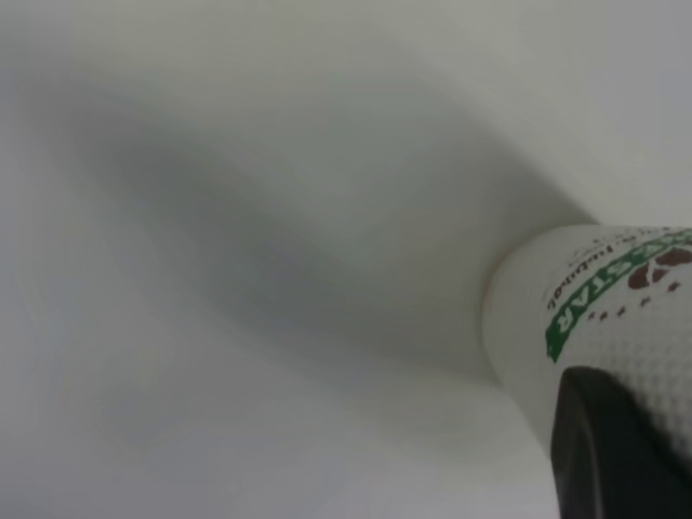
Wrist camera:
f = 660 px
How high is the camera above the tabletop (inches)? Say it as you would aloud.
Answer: Eight inches
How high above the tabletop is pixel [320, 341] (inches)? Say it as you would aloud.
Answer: Zero inches
